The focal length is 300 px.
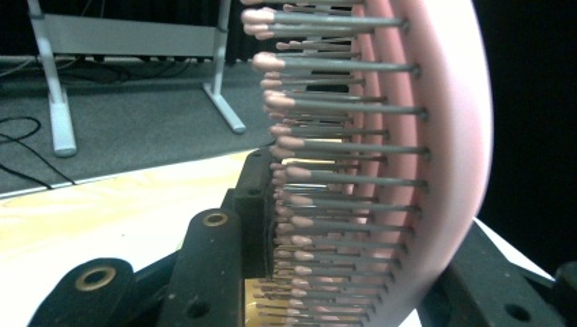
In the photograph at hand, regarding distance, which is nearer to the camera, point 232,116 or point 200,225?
point 200,225

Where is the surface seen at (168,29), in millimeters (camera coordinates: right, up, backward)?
(-575, 644, -1404)

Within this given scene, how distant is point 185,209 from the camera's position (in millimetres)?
315

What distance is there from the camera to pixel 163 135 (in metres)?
1.367

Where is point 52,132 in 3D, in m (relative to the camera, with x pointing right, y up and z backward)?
(-0.942, 0.125, -1.169)

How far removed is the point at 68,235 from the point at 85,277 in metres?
0.264

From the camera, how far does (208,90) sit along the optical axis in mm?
1749

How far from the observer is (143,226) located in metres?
0.276

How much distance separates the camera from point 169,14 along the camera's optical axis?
157.9 centimetres

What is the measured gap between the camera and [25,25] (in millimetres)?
1344

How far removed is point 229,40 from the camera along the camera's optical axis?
200.8 centimetres

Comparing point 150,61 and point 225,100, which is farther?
point 150,61

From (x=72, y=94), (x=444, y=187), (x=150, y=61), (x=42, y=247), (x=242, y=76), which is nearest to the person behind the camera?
(x=444, y=187)

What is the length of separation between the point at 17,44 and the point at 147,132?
74.2cm

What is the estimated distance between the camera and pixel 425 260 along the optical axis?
0.205ft

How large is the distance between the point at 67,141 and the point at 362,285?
4.558ft

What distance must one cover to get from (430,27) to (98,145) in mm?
1424

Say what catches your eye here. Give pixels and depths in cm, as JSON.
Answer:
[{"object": "brush", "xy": [408, 157], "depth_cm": 5.7}]
